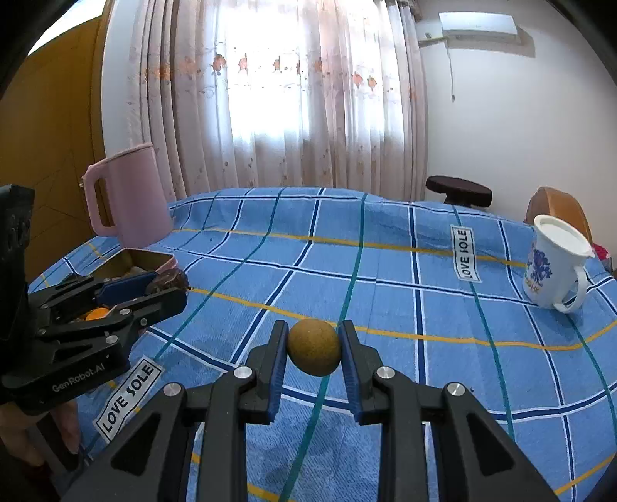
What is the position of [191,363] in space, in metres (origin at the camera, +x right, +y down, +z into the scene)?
(-0.106, 0.086, 0.179)

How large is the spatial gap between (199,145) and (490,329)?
1.176m

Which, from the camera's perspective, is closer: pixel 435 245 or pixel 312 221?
pixel 435 245

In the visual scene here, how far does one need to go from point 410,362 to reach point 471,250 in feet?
0.690

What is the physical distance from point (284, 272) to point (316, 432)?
199 mm

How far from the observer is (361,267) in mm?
295

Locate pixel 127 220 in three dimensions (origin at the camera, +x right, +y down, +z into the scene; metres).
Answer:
(-0.383, -0.094, 0.379)

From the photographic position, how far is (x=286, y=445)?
121 millimetres

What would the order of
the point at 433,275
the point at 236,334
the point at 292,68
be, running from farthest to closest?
the point at 292,68 → the point at 433,275 → the point at 236,334

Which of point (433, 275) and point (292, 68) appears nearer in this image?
point (433, 275)

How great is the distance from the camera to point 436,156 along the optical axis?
6.473 ft

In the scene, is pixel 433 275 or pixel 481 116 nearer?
pixel 433 275

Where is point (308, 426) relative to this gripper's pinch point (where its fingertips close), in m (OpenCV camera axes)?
(-0.003, 0.072, 0.005)

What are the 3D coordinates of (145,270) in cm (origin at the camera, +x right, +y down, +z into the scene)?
(-25.9, 0.7, 30.4)

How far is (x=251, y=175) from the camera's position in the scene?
45.80 inches

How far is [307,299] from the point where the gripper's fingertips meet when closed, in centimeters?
12.0

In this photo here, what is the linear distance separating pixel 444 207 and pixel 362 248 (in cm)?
15.4

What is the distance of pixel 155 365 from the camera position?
0.172 meters

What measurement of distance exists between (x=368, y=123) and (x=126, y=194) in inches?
65.16

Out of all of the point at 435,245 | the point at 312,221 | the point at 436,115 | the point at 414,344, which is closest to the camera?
the point at 414,344

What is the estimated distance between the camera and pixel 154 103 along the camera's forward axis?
26.23 inches

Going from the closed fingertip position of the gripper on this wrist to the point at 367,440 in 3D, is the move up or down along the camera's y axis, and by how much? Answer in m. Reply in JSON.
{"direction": "down", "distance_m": 0.076}

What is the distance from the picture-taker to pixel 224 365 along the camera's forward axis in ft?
0.585

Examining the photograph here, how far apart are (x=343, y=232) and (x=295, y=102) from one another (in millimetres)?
1182

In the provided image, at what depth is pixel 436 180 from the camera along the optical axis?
5.510 feet

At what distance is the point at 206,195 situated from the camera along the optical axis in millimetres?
484

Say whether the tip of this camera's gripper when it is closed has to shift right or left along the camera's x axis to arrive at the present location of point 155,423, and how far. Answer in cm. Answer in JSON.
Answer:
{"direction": "left", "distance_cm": 4.8}
